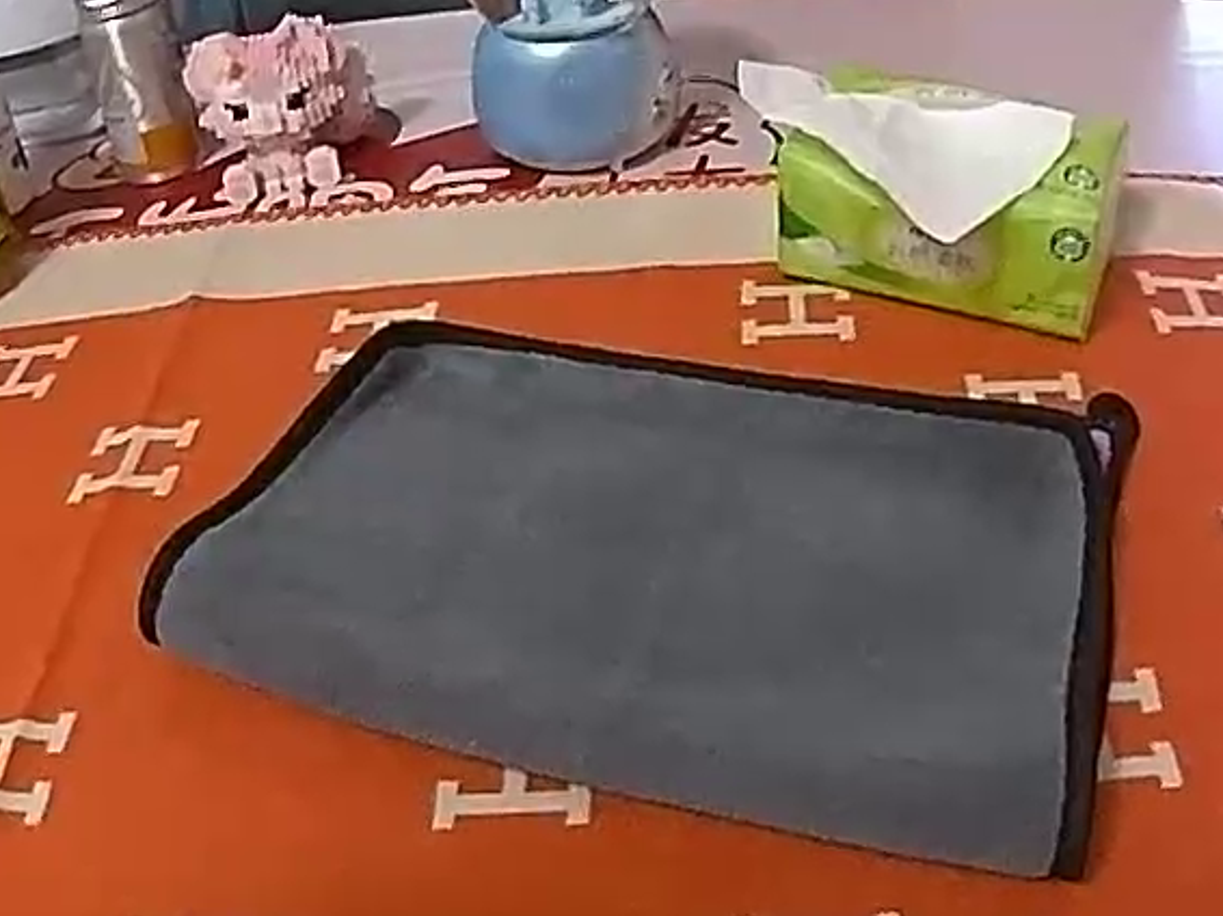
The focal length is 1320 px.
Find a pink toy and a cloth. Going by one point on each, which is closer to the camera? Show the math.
Pink toy: at (277, 93), depth ≈ 60.6 cm
Cloth: at (817, 610), depth ≈ 40.7 cm
Compare the depths: 40.7 < 60.6
Answer: cloth
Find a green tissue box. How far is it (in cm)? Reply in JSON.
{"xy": [1033, 268], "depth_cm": 48.4}
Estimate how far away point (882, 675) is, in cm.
38.4
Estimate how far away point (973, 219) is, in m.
0.460
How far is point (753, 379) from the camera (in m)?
0.484
